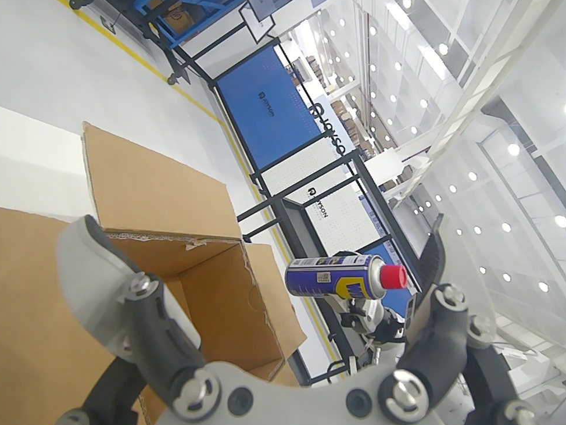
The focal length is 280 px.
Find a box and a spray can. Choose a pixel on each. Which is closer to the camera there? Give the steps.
Box: pixel (35, 365), depth ~ 14.7 cm
Spray can: pixel (362, 276), depth ~ 39.1 cm
Compare the depths: 14.7 < 39.1
Closer: box
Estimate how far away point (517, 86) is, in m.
4.374
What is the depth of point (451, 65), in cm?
475.6
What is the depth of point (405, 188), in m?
5.995
